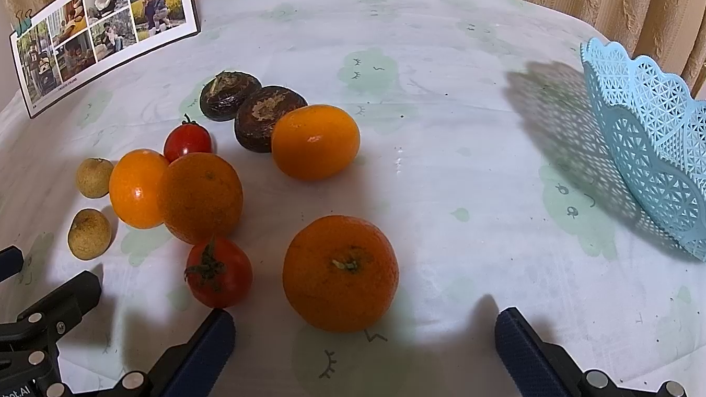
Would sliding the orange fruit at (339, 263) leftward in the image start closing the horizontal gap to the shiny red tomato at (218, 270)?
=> Yes
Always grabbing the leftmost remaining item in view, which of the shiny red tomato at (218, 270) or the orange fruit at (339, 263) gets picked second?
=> The orange fruit
